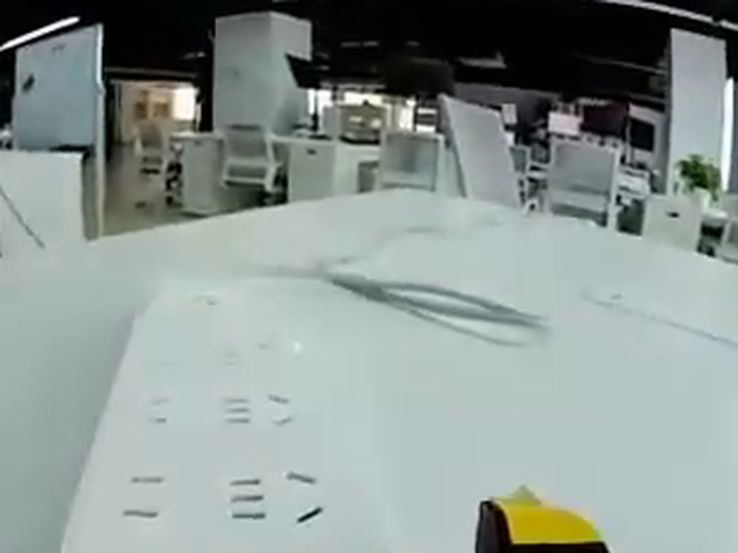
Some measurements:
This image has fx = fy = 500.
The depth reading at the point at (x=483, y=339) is 0.33 metres.
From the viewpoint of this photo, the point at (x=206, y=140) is 4.06 metres away.
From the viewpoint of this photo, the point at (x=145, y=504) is 0.10 metres away.
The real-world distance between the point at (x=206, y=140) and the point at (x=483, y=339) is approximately 4.19 metres.
